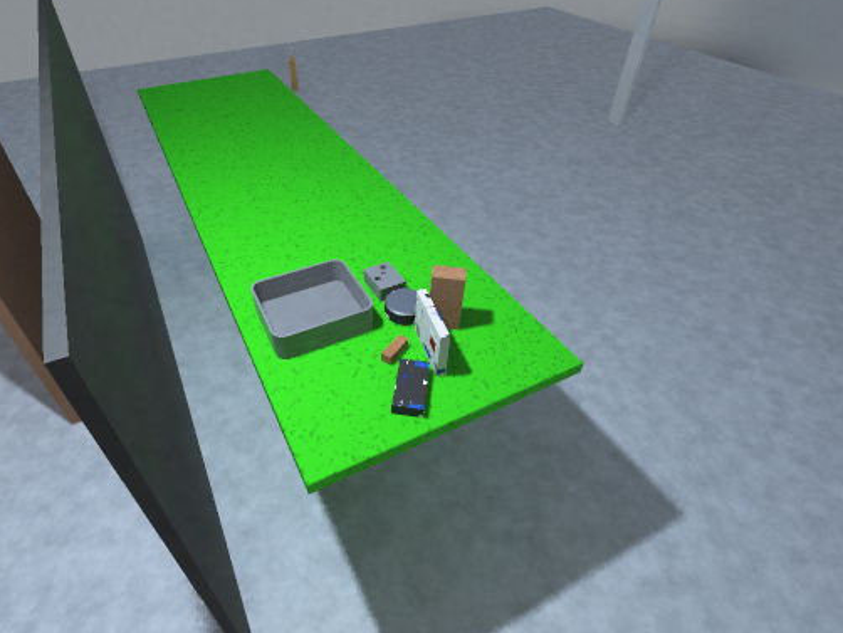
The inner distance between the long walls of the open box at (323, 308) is 17 centimeters.
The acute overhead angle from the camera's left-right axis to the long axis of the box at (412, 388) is 84°.
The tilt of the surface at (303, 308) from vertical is 90°.
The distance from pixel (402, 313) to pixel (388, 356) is 11 centimeters.
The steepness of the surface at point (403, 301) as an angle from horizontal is 0°.
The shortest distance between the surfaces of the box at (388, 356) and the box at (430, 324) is 3 centimeters.
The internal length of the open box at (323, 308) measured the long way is 20 centimeters.
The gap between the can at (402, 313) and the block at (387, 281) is 1 centimeter.
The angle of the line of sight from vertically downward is 47°.
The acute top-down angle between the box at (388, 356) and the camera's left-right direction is 58°.
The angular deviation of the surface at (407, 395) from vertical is 90°.
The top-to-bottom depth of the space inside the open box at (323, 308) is 6 centimeters.
